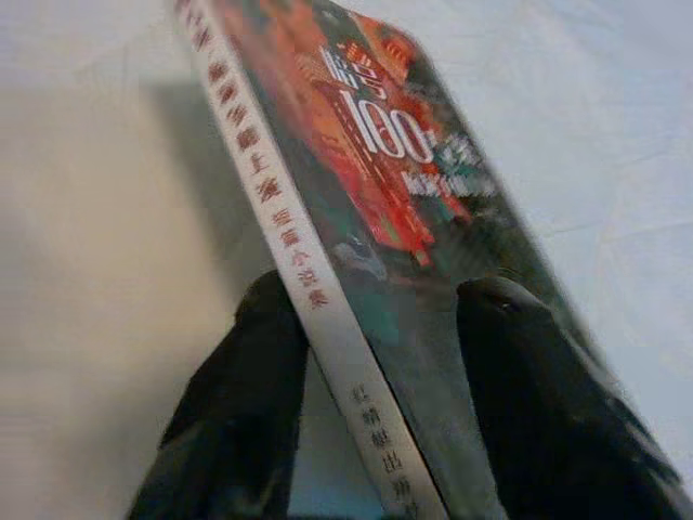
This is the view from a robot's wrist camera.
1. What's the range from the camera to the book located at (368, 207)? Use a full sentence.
The z-distance from the camera to the book located at (368, 207) is 11.8 centimetres.
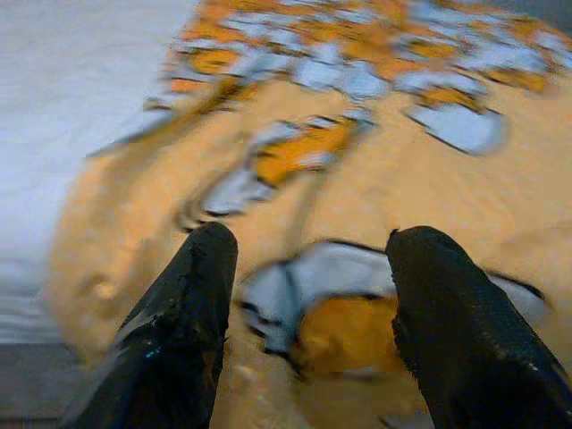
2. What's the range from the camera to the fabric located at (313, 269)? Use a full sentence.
The z-distance from the camera to the fabric located at (313, 269) is 34.0 centimetres.
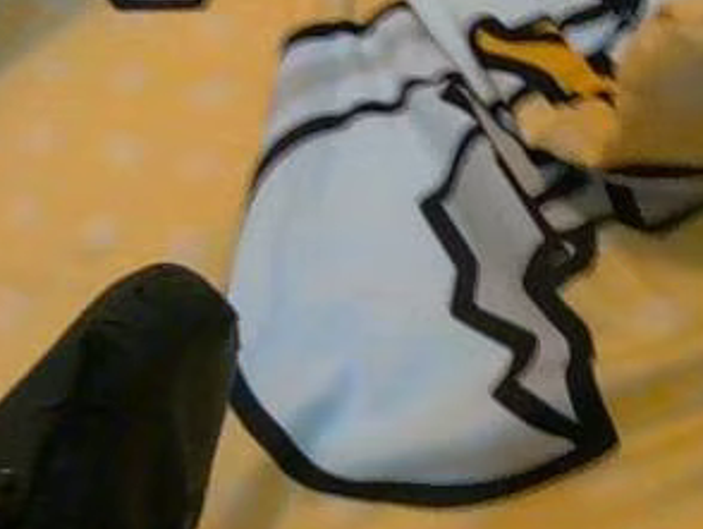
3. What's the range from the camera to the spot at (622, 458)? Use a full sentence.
The z-distance from the camera to the spot at (622, 458) is 18.9 centimetres.
